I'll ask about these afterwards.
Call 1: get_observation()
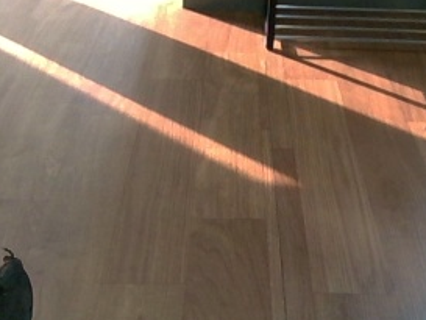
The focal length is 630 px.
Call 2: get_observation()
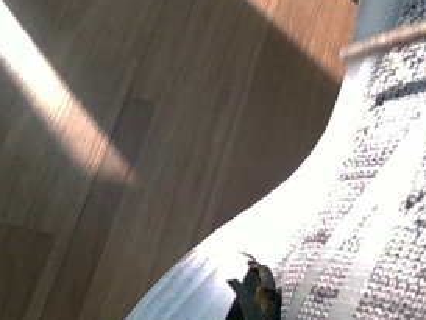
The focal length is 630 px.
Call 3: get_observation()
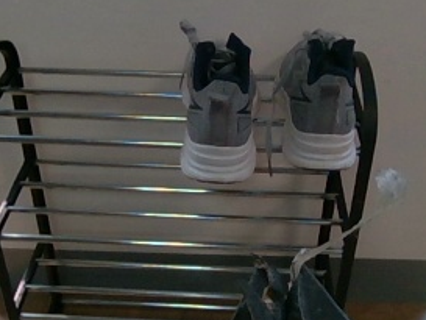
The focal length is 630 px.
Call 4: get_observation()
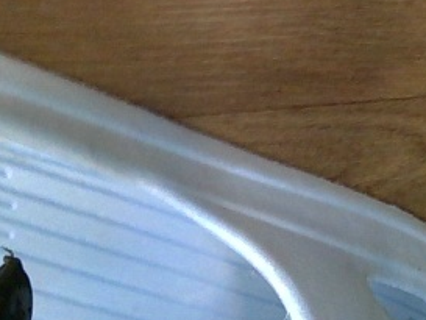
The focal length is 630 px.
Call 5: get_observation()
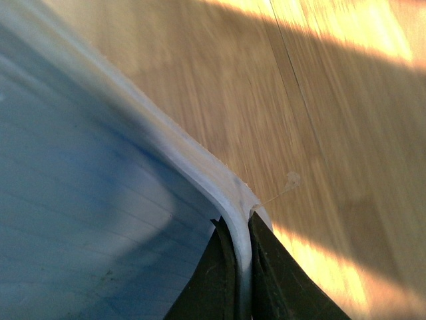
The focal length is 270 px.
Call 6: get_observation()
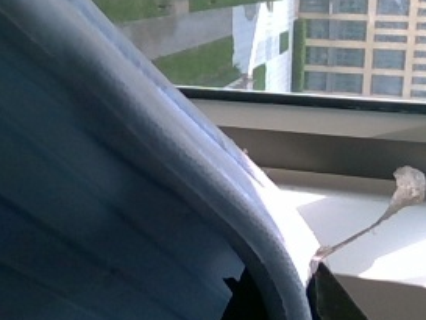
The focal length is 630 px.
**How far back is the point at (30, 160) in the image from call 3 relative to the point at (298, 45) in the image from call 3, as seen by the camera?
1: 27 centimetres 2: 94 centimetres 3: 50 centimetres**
1

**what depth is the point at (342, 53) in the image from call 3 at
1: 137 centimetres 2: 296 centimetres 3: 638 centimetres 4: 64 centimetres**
4

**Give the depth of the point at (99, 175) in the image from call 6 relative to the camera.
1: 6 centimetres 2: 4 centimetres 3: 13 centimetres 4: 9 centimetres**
4

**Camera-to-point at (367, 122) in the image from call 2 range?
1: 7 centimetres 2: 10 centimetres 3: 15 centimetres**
2

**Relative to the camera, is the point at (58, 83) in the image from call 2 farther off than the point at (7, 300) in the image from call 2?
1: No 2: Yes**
2

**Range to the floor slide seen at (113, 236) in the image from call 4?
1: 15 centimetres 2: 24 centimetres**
1

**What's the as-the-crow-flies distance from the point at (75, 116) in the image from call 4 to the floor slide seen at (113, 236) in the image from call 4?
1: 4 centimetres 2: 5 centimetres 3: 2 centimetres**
1

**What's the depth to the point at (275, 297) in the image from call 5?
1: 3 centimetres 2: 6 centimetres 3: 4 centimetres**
2

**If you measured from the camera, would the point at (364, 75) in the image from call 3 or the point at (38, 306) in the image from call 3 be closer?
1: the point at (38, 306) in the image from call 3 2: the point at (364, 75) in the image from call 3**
2

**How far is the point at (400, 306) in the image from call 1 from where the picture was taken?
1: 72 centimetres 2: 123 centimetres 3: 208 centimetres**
1

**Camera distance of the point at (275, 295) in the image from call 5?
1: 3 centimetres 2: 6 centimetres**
2

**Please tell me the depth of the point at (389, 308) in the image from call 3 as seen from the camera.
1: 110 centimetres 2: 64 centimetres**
1

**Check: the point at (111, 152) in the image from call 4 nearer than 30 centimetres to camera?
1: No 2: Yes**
2

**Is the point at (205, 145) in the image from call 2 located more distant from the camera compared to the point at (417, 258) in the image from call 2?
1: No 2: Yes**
2

